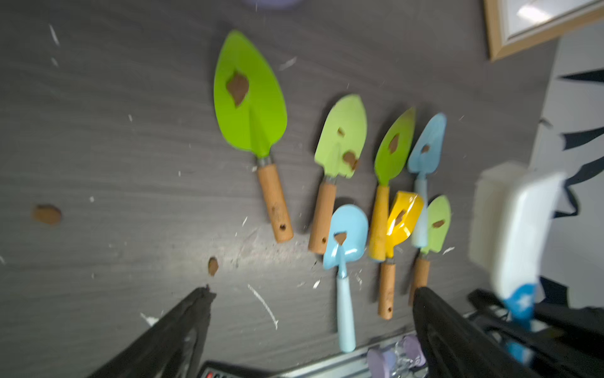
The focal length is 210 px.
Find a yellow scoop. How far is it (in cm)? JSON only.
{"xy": [407, 206], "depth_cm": 33.5}
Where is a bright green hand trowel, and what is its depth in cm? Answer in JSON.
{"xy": [248, 96], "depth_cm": 21.4}
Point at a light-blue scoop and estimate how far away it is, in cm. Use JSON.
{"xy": [349, 219], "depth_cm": 29.3}
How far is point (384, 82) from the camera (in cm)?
29.9
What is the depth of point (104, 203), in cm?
18.5
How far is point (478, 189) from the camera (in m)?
0.157
